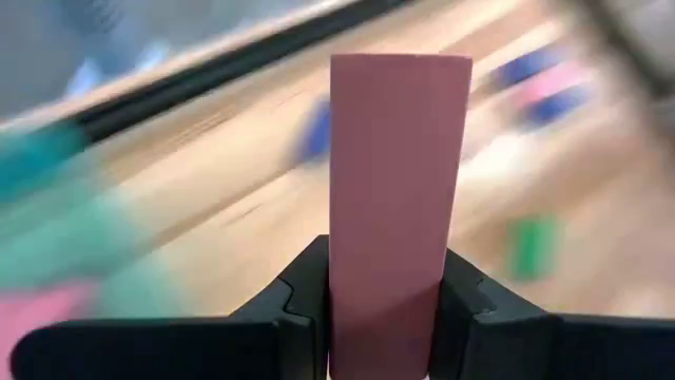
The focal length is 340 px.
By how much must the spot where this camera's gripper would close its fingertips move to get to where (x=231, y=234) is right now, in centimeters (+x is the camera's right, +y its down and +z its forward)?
(-9.7, 1.5, 16.5)

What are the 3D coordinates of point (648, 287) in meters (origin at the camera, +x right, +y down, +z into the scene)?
(0.348, 0.107, 0.381)

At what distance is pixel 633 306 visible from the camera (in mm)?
369

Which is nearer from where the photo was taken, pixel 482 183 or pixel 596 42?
pixel 482 183

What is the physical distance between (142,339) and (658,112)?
0.63 metres

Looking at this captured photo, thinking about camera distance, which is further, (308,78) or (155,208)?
(308,78)

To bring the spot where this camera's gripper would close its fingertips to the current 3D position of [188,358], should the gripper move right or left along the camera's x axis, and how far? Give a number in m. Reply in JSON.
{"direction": "left", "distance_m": 0.026}

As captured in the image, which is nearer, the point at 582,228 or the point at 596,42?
the point at 582,228

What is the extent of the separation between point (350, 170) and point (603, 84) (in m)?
0.53

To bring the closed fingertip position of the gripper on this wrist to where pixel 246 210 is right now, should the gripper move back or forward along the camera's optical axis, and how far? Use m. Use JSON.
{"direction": "forward", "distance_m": 0.173}

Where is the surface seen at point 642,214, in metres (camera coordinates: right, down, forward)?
(0.364, 0.027, 0.406)

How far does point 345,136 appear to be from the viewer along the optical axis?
0.209 feet

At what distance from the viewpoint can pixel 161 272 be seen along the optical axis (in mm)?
255

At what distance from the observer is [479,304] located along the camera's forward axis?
0.212 feet

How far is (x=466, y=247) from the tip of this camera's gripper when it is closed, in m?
0.25

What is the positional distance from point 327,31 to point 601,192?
36.2 centimetres

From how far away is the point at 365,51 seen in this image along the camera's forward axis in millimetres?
352

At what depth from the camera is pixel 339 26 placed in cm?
34.4

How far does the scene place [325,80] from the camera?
0.33 meters

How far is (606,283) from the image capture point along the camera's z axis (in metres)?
0.37

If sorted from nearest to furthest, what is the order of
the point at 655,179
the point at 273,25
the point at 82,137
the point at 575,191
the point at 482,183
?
the point at 82,137
the point at 273,25
the point at 482,183
the point at 575,191
the point at 655,179

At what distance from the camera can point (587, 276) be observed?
362 mm

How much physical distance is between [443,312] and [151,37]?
0.33 metres

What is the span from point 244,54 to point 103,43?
112 mm

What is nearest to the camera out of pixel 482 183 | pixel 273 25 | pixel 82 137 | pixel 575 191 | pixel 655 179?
pixel 82 137

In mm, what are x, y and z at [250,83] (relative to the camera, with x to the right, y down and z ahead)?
(-81, -99, 309)

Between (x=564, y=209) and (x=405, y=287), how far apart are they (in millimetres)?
382
